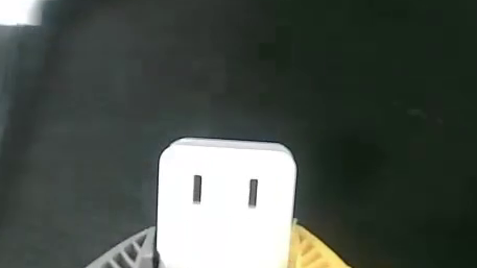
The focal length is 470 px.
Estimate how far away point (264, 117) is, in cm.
13.5
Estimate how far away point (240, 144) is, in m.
0.114
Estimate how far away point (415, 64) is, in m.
0.128
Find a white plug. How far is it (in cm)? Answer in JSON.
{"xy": [225, 192], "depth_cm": 11.0}
